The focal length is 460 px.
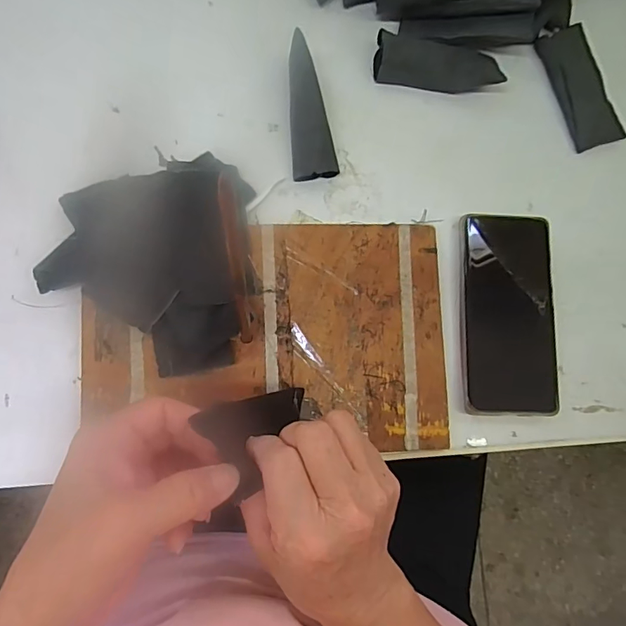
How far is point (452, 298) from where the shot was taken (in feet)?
1.270

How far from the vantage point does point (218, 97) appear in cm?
39.8

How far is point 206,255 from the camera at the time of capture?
0.344m

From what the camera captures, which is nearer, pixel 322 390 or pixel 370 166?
pixel 322 390

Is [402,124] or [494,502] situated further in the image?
[494,502]

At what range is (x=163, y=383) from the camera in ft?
1.083

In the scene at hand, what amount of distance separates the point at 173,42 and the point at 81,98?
0.091 meters

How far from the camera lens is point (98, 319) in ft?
1.096

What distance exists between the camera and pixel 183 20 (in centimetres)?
41.1

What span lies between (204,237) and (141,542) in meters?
0.229

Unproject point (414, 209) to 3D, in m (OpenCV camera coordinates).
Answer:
(0.083, -0.084, 0.398)

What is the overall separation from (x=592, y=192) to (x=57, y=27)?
475mm

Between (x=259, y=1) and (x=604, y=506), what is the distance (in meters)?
1.305

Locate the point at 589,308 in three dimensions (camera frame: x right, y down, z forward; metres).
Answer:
(0.227, -0.002, 0.395)

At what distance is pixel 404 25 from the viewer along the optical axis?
1.397 feet

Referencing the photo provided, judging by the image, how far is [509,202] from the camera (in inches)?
16.45

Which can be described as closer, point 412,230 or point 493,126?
point 412,230

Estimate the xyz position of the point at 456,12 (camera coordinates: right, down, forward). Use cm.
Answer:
(11.6, -24.3, 40.8)

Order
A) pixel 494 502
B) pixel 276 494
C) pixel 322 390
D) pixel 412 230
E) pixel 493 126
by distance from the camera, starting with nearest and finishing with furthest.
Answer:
pixel 276 494 < pixel 322 390 < pixel 412 230 < pixel 493 126 < pixel 494 502

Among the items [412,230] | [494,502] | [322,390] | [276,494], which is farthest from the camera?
[494,502]

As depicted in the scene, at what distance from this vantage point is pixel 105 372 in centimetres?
32.8

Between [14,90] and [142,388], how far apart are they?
10.34 inches

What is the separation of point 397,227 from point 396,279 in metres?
0.042
